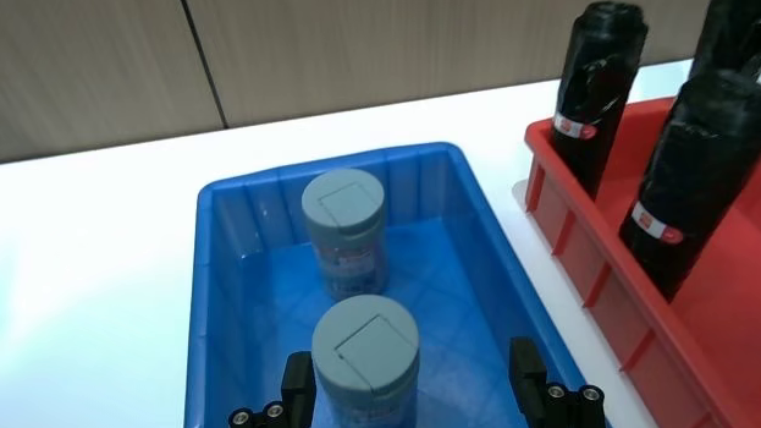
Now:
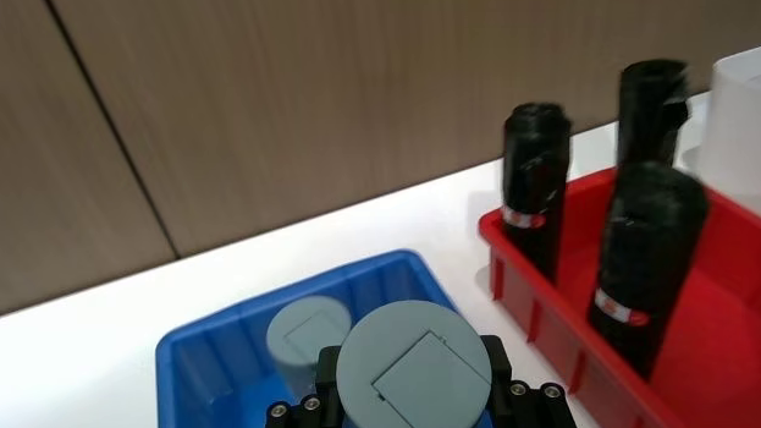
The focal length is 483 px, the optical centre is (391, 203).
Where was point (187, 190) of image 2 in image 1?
[241, 58]
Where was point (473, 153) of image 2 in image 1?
[533, 69]
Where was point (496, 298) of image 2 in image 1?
[529, 210]
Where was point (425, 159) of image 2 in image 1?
[482, 66]
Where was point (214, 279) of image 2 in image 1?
[257, 151]
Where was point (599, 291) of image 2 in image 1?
[637, 205]
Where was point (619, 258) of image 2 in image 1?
[668, 168]
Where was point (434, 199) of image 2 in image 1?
[484, 109]
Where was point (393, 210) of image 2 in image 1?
[441, 113]
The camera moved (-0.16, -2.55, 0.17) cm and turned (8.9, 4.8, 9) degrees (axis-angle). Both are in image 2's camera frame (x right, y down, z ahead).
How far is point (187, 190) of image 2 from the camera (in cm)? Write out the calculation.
In image 1: (241, 58)
Lens distortion: small
Corrected for the turn = (241, 58) rotated by (-8.9, -4.8, -9) degrees = (185, 161)
Parallax in y = 161 − 190 = -29 px
Pixels from centre = 161 − 203 = -42 px
Depth = (focal length × move down − pixels from centre × move ahead) / parallax = (483 × (-2.55) − (-42) × 0.17) / (-29) = (-1231.65 − (-7.14)) / (-29) = -1224.51 / (-29) = 42.2 cm
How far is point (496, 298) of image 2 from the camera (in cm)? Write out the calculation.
In image 1: (529, 210)
Lens distortion: small
Corrected for the turn = (529, 210) rotated by (-8.9, -4.8, -9) degrees = (493, 266)
Parallax in y = 266 − 298 = -32 px
Pixels from centre = 266 − 203 = 63 px
Depth = (focal length × move down − pixels from centre × move ahead) / parallax = (483 × (-2.55) − 63 × 0.17) / (-32) = (-1231.65 − 10.71) / (-32) = -1242.36 / (-32) = 38.8 cm
